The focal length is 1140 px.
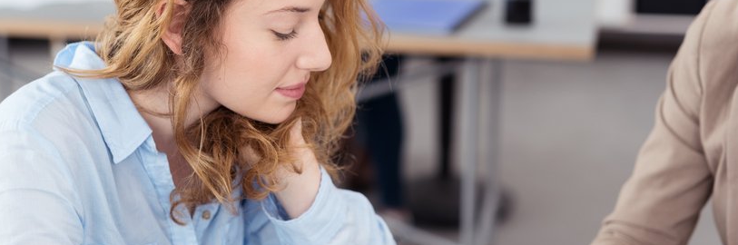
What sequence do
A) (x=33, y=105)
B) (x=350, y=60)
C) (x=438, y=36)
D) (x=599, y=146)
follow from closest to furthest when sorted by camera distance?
(x=33, y=105), (x=350, y=60), (x=438, y=36), (x=599, y=146)

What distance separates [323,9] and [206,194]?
0.71 ft

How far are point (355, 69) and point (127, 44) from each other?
28 cm

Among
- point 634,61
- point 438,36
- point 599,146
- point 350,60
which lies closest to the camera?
point 350,60

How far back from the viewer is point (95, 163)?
1.03m

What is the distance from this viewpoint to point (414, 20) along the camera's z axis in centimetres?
232

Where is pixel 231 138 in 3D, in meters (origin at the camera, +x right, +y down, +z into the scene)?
(-0.14, 0.02, 1.13)

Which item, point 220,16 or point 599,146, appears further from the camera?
point 599,146

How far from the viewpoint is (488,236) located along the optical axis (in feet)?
9.64

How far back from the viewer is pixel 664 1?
15.3 feet

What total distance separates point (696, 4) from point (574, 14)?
237cm

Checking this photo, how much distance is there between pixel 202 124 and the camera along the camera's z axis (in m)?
1.10

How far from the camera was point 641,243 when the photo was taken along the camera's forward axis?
131 cm

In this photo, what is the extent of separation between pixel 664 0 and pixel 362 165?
1.92m

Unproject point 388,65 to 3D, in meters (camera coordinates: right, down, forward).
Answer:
(0.05, -0.15, 3.06)

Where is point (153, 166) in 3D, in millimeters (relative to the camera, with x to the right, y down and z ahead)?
(-205, 42, 1086)

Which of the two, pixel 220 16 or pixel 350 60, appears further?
pixel 350 60

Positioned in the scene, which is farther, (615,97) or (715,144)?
(615,97)

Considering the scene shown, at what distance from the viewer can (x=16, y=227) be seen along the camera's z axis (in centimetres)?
89

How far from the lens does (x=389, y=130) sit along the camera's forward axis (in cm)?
296

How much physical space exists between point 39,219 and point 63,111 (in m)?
0.13

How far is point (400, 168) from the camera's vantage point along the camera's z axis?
3.00 metres

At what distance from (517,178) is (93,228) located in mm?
2525
